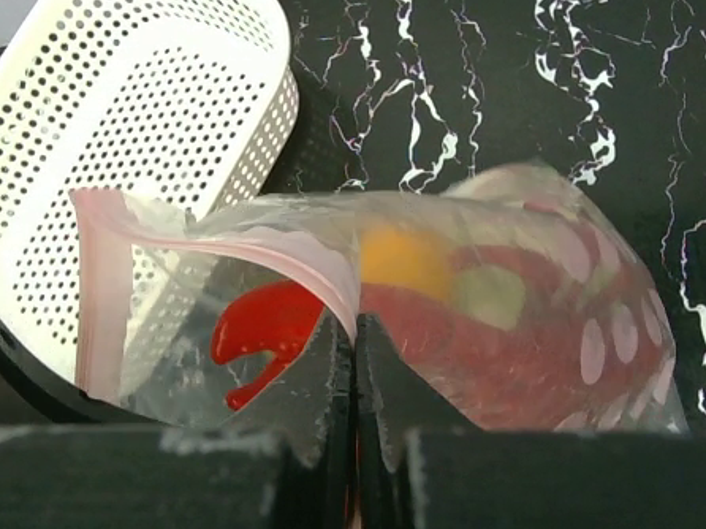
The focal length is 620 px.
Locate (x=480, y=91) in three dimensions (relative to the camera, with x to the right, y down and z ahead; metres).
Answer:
(0.095, -0.129, 0.456)

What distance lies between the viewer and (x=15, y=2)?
0.556 meters

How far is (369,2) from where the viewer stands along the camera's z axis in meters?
0.501

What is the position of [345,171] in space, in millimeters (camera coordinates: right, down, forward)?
(-5, -71, 475)

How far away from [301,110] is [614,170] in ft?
0.795

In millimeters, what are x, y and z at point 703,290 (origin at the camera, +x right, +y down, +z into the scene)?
(220, 16, 383)

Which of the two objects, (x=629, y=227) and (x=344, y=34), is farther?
(x=344, y=34)

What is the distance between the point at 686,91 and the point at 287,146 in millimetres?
292

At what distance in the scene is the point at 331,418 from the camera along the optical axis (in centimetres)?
8.5

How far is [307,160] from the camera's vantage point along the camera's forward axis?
487 mm

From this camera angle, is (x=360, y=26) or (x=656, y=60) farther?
(x=360, y=26)

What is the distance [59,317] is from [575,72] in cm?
45.0

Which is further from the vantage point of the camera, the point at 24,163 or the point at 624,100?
the point at 24,163

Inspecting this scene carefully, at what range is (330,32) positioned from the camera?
50.6 cm

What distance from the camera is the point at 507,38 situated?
1.502 feet

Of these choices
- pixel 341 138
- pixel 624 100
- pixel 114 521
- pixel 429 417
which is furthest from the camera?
pixel 341 138

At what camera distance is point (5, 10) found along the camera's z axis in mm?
568

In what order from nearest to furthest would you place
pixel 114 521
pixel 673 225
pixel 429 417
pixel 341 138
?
pixel 114 521
pixel 429 417
pixel 673 225
pixel 341 138

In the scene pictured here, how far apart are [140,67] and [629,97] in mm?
409

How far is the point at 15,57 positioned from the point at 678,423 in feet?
1.792

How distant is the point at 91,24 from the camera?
52.1 cm

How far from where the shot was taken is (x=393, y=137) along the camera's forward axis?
0.469 meters

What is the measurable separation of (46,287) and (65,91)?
0.557ft
